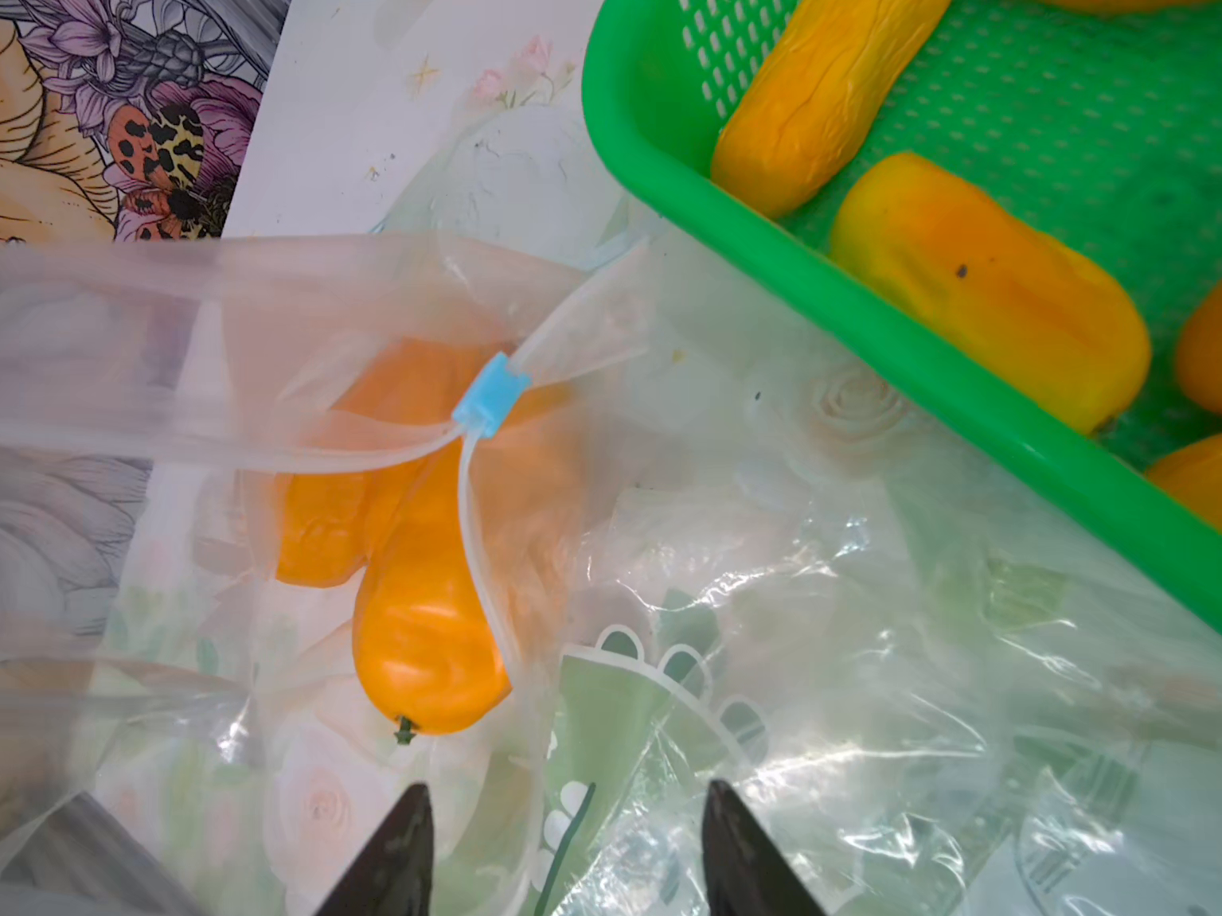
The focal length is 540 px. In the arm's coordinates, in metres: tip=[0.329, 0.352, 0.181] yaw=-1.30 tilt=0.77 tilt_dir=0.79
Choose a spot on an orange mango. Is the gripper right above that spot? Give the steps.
Orange mango: pixel (427, 629)
Spot straight below the gripper: (725, 689)
Gap right in the image ≈ -0.076 m
Gap up in the image ≈ 0.025 m
Image right, in the arm's axes = (cos(yaw), sin(yaw)) = (cos(-1.30), sin(-1.30)) = (0.267, -0.964)
Image up, in the arm's axes = (-sin(yaw), cos(yaw)) = (0.964, 0.267)
Move = gap right × image right + gap up × image up = -0.076 × (0.267, -0.964) + 0.025 × (0.964, 0.267) = (0.004, 0.080) m
Target = tip + move = (0.329, 0.352) + (0.004, 0.080) = (0.333, 0.432) m
Distance to move = √(0.004² + 0.080²) = 0.080 m
Lined up (within 0.02 m)? 0.080 ≥ 0.02, so no
